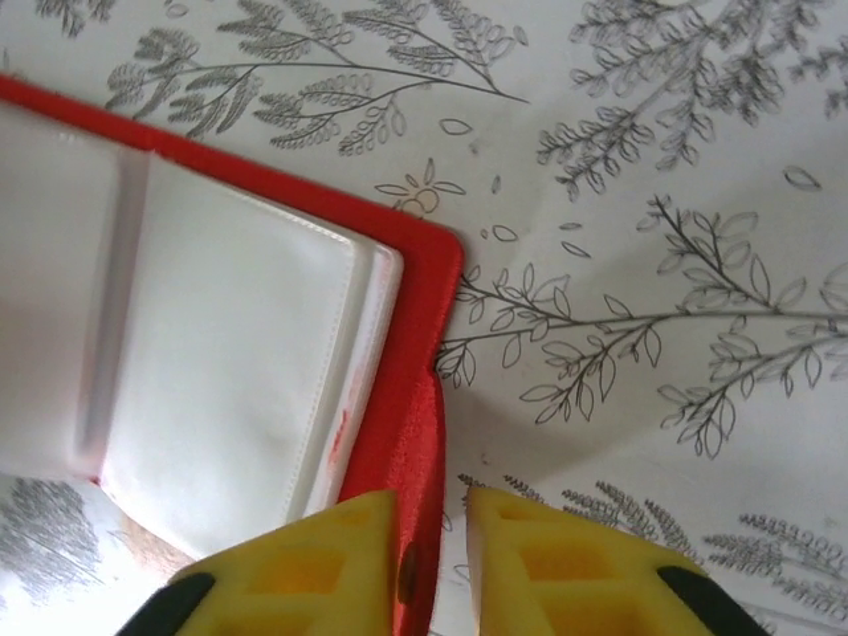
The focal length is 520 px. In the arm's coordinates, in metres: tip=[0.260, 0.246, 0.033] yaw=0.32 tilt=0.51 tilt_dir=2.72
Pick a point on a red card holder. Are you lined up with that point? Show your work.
Red card holder: pixel (399, 449)
Where the gripper would land: (458, 485)
Offset right in the image ≈ -0.016 m
Offset up in the image ≈ 0.004 m
Image right, in the arm's axes = (cos(yaw), sin(yaw)) = (cos(0.32), sin(0.32)) = (0.949, 0.315)
Image up, in the arm's axes = (-sin(yaw), cos(yaw)) = (-0.315, 0.949)
Move = offset right × image right + offset up × image up = -0.016 × (0.949, 0.315) + 0.004 × (-0.315, 0.949) = (-0.016, -0.001) m
New position = tip + move = (0.260, 0.246) + (-0.016, -0.001) = (0.244, 0.245) m
Length of the move = √((-0.016)² + (-0.001)²) = 0.016 m
Lined up (within 0.02 m)? 0.016 < 0.02, so yes
